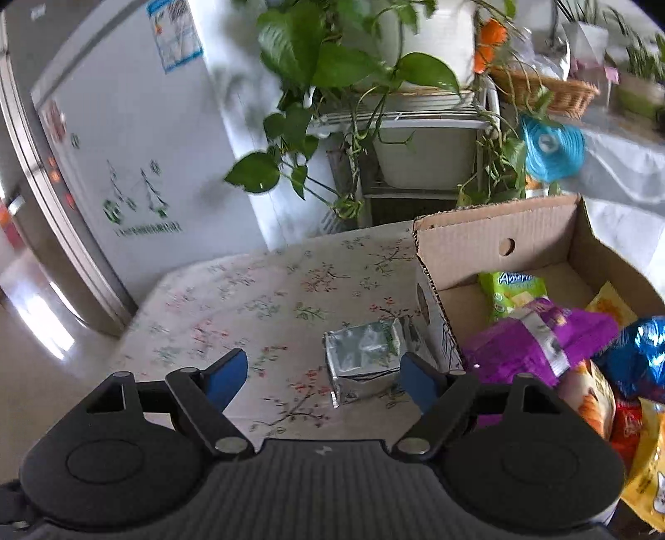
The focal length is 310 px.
<question>Where in the image can you see the plant rack? (Use "absent" if it's out of view.)</question>
<answer><416, 125></answer>
<question>Locate a foil pack with one point. (Use "absent" if it's out of view.)</question>
<answer><366, 362></answer>
<question>Locate the purple bag and estimate the distance from the camera (centimetres). (Use "absent" if it's out of view.)</question>
<answer><536, 345>, 12.5 cm</answer>
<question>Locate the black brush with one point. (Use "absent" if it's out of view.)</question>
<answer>absent</answer>
